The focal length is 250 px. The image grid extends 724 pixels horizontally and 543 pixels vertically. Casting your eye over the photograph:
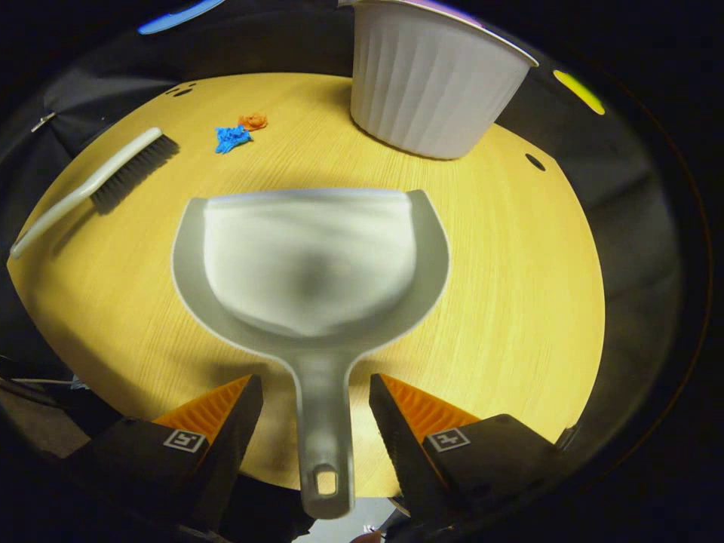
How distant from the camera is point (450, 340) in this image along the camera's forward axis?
19.2cm

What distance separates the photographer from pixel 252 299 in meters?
0.171

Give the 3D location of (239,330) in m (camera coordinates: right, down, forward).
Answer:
(-0.085, 0.048, 0.149)

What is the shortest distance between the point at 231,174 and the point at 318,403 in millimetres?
255

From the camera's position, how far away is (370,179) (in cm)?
24.2

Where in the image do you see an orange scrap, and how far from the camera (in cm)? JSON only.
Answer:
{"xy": [253, 120], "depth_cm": 23.8}

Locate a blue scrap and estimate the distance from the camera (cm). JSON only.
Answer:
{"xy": [229, 138], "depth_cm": 21.9}

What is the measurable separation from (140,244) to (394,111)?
324 mm

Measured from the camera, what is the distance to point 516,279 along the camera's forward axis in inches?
9.13

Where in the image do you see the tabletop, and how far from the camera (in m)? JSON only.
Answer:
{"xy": [510, 249], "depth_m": 0.245}

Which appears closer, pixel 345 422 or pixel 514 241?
pixel 345 422

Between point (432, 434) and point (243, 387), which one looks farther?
point (243, 387)

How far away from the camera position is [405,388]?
122 mm

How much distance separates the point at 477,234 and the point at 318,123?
260mm

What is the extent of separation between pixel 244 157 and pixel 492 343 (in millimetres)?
345

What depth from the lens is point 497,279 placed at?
8.86 inches

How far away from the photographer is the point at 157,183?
19.2cm

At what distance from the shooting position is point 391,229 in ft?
0.688

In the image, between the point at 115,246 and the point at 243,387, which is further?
the point at 115,246

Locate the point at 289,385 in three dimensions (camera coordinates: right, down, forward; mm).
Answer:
(-50, 96, 154)
